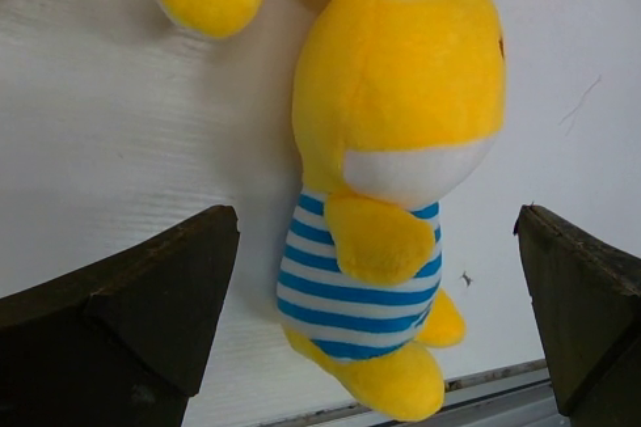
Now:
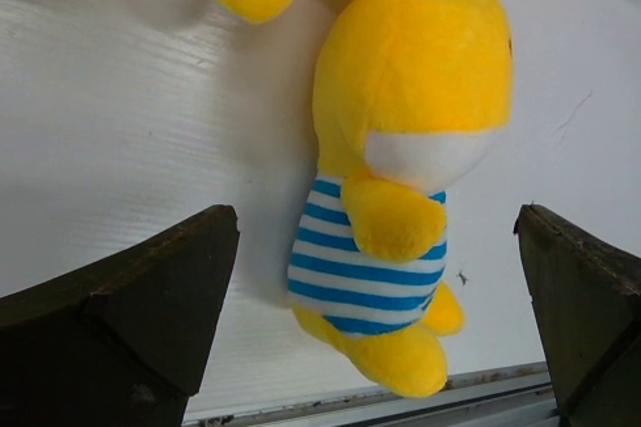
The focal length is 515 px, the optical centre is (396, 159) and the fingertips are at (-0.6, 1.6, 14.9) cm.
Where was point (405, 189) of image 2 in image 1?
[390, 207]
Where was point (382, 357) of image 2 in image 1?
[374, 382]
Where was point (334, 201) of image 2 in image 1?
[318, 219]
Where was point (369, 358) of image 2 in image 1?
[359, 383]
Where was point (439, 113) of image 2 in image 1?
[422, 127]
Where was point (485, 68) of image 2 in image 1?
[472, 74]
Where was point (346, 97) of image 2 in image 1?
[322, 113]
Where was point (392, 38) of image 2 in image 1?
[367, 48]
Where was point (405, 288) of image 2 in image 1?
[396, 309]
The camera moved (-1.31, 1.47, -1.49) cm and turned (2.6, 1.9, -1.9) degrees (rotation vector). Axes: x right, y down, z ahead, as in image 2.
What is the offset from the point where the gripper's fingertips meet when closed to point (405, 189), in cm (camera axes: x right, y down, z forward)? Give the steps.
In image 1: (390, 207)
Lens distortion: small
With the camera's turn undone = (390, 207) rotated by (-2.6, -1.9, 1.9) degrees = (371, 230)
Disparity in y = 230 - 189 = 41 px
Pixels from centre = 230 - 159 = 71 px
Depth = (focal length * move down - pixels from centre * move ahead) / disparity = (515 * 1.47 - 71 * (-1.49)) / 41 = (757.05 - (-105.79)) / 41 = 862.84 / 41 = 21.0 cm
Right of the camera = (x - centre x) * depth / focal length = (405 - 396) * 21.0 / 515 = 0.4 cm
Down from the camera = (y - centre y) * depth / focal length = (189 - 159) * 21.0 / 515 = 1.2 cm
Offset = (right, down, depth) - fingertips = (0.4, 1.2, 21.0) - (-0.6, 1.6, 14.9) = (1.0, -0.4, 6.1) cm
Would closing now pinch that exact spot? no
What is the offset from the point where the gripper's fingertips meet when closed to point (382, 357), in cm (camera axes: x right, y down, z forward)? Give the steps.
In image 1: (374, 382)
Lens distortion: small
With the camera's turn undone = (374, 382) rotated by (-2.6, -1.9, 1.9) degrees = (348, 410)
Disparity in y = 410 - 357 = 53 px
Pixels from centre = 410 - 159 = 251 px
Depth = (focal length * move down - pixels from centre * move ahead) / disparity = (515 * 1.47 - 251 * (-1.49)) / 53 = (757.05 - (-373.99)) / 53 = 1131.04 / 53 = 21.3 cm
Right of the camera = (x - centre x) * depth / focal length = (382 - 396) * 21.3 / 515 = -0.6 cm
Down from the camera = (y - centre y) * depth / focal length = (357 - 159) * 21.3 / 515 = 8.2 cm
Offset = (right, down, depth) - fingertips = (-0.6, 8.2, 21.3) - (-0.6, 1.6, 14.9) = (0.0, 6.6, 6.4) cm
Would closing now pinch that exact spot? no
